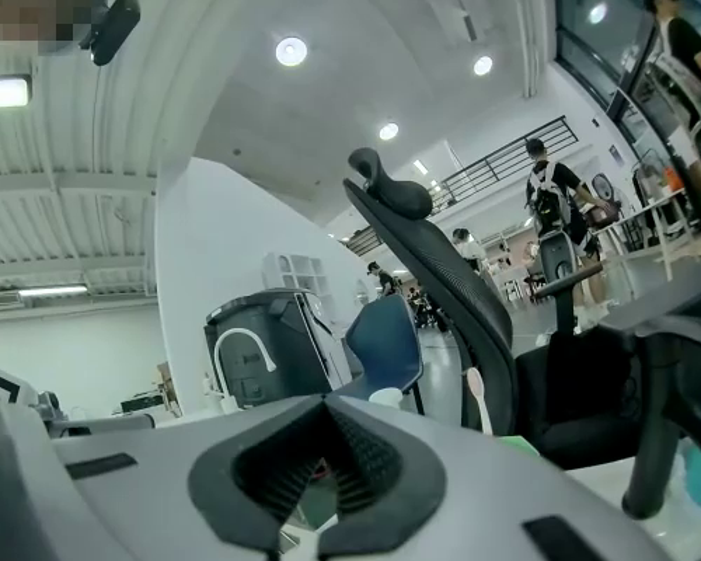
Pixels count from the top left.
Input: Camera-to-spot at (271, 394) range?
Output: 0.89 m
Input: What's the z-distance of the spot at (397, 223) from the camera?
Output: 0.35 m
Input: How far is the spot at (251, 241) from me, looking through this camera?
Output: 2.59 m
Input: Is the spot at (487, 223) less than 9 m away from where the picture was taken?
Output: yes
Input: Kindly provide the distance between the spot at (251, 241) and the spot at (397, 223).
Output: 2.65 m
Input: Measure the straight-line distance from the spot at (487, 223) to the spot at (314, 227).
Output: 4.27 m
